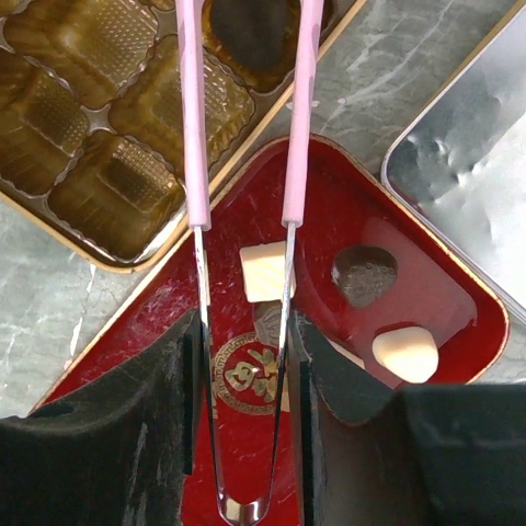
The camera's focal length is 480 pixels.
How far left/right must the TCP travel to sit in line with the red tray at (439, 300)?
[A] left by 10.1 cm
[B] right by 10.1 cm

B

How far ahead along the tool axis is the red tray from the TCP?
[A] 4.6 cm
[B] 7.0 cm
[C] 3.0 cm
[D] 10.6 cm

B

